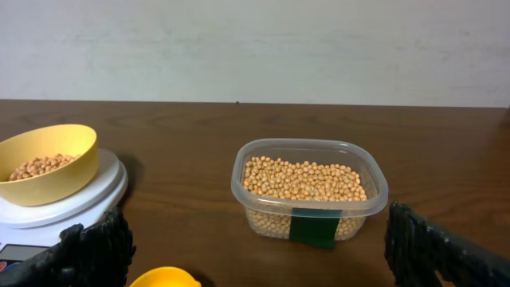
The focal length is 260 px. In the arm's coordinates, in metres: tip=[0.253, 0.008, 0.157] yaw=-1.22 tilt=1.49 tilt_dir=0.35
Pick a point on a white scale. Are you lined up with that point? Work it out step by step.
White scale: at (33, 226)
Where the gripper would land, going straight down: below the picture
Offset right in the picture ≈ -0.237 m
Offset up in the picture ≈ 0.128 m
Picture right, in the arm's axes = (cos(yaw), sin(yaw)) = (cos(-1.22), sin(-1.22)) = (0.344, -0.939)
Picture up, in the arm's axes = (-sin(yaw), cos(yaw)) = (0.939, 0.344)
Move = offset right × picture right + offset up × picture up = -0.237 × (0.344, -0.939) + 0.128 × (0.939, 0.344) = (0.039, 0.267) m
Target = tip + move = (0.253, 0.008) + (0.039, 0.267) = (0.292, 0.275) m
Distance to move = √(0.039² + 0.267²) = 0.270 m
Lined up (within 0.02 m)? 0.270 ≥ 0.02, so no
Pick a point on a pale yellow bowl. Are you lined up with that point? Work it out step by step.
Pale yellow bowl: at (62, 139)
Where the gripper would land, going straight down: below the picture
Offset right in the picture ≈ -0.254 m
Offset up in the picture ≈ 0.231 m
Picture right, in the arm's axes = (cos(yaw), sin(yaw)) = (cos(-1.22), sin(-1.22)) = (0.344, -0.939)
Picture up, in the arm's axes = (-sin(yaw), cos(yaw)) = (0.939, 0.344)
Move = offset right × picture right + offset up × picture up = -0.254 × (0.344, -0.939) + 0.231 × (0.939, 0.344) = (0.130, 0.318) m
Target = tip + move = (0.253, 0.008) + (0.130, 0.318) = (0.383, 0.326) m
Distance to move = √(0.130² + 0.318²) = 0.344 m
Lined up (within 0.02 m)? 0.344 ≥ 0.02, so no
